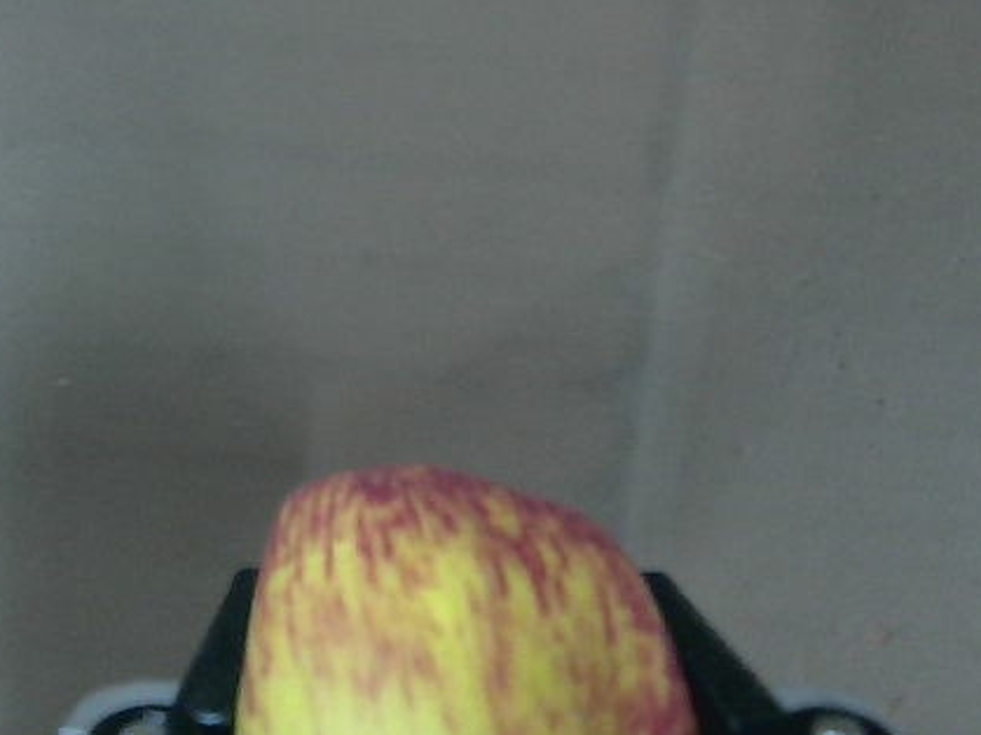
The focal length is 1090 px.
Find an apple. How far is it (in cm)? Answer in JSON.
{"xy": [462, 672], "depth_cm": 11.0}
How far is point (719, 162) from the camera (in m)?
0.202
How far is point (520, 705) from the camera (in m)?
0.108
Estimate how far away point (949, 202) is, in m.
0.202
